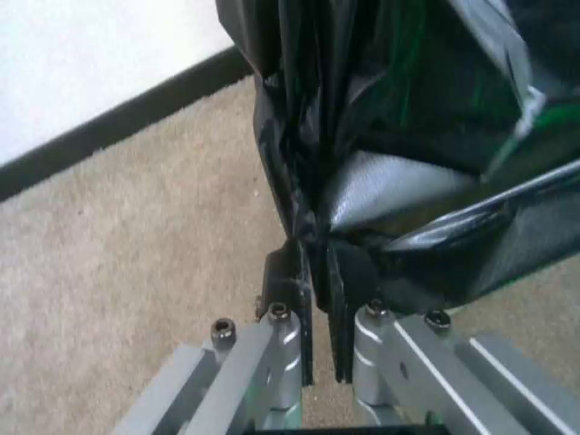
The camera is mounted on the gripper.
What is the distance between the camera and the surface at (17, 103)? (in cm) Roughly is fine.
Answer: I'd estimate 49 centimetres.
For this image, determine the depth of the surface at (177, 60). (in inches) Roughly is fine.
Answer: The depth is 21 inches.
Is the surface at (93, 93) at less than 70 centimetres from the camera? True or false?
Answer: True.
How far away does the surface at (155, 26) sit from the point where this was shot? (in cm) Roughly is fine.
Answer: Approximately 48 centimetres.
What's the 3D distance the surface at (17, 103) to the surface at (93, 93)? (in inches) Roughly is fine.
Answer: Straight line: 5 inches.
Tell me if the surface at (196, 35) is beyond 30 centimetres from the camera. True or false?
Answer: True.
